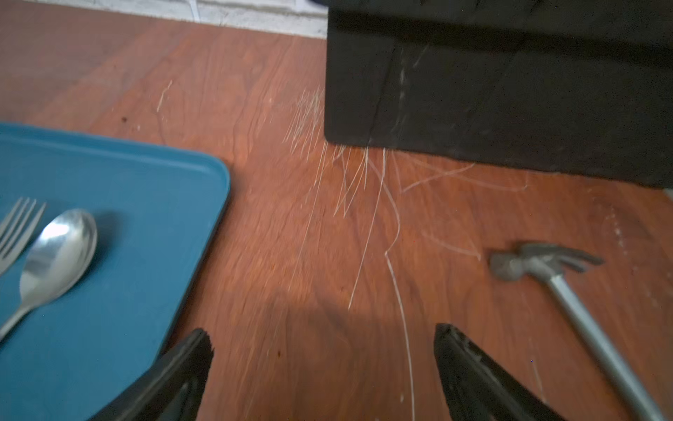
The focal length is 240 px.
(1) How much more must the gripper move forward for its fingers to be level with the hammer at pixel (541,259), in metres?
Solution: Roughly 0.058 m
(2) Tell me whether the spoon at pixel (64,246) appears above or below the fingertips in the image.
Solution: Above
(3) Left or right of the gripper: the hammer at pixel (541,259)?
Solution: Right
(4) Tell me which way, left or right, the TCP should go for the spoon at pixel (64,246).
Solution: Left
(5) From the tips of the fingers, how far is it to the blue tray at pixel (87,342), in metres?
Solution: Roughly 0.131 m
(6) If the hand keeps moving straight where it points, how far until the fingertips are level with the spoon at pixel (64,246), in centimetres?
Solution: Roughly 5.1 cm
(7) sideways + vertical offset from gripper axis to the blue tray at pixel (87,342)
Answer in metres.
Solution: Left 0.127 m; down 0.028 m
